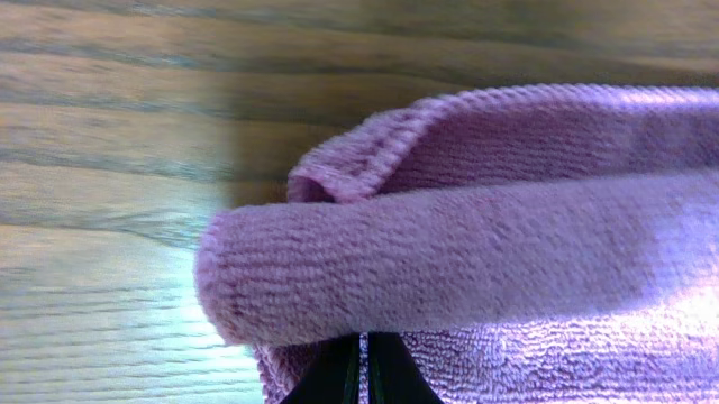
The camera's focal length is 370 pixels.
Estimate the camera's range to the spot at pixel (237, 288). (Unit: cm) 6.5
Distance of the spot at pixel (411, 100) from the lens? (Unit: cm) 8.2
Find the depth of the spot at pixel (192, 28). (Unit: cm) 7.5
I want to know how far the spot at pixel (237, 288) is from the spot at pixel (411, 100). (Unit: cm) 5.3
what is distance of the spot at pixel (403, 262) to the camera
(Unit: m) 0.067
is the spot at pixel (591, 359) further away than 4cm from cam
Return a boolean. true
